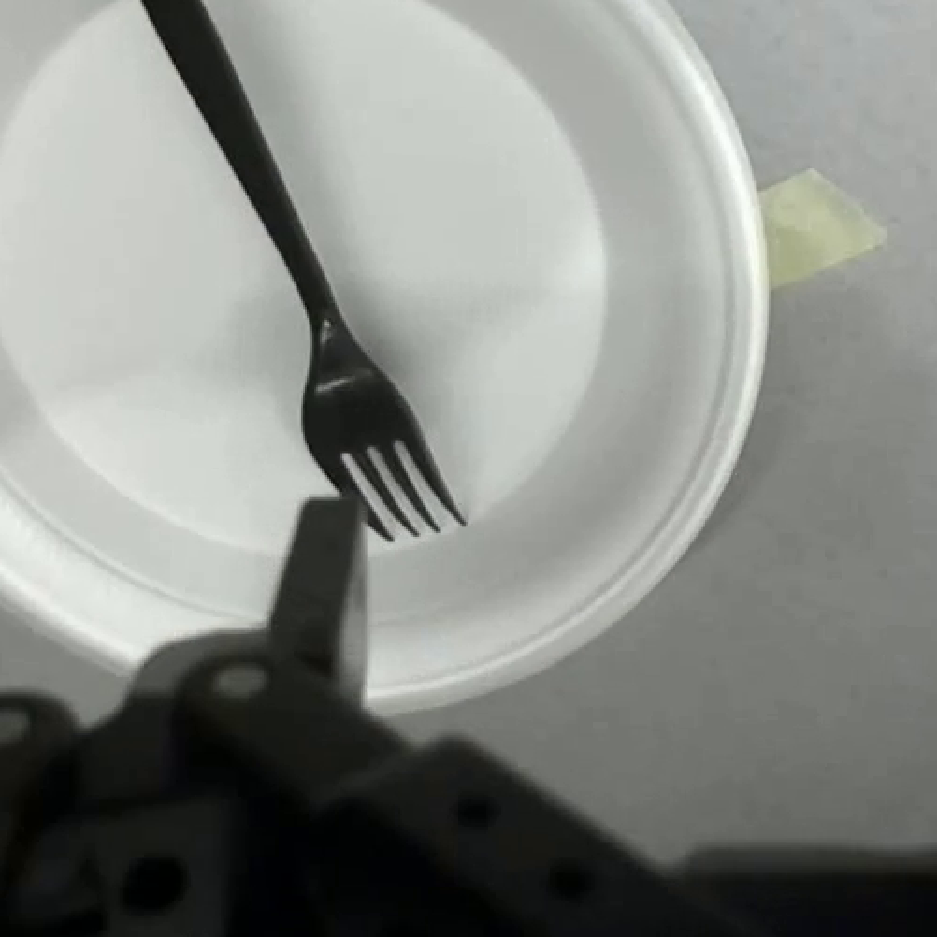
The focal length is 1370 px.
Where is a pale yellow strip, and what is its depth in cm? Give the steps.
Location: (820, 229)
Opposite edges: (794, 176), (831, 266)
Size in pixels = sqrt((831 - 794)^2 + (266 - 176)^2) = 97 px
Real size: about 2.3 cm
Depth = focal length * real size / size in pixels = 1370 * 2.3 / 97 = 32.5 cm
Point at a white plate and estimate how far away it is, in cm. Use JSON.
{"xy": [55, 309], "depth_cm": 34.1}
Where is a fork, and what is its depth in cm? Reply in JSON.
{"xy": [361, 434], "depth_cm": 33.5}
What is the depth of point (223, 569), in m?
0.36
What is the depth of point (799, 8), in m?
0.30
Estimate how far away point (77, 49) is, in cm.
31.4
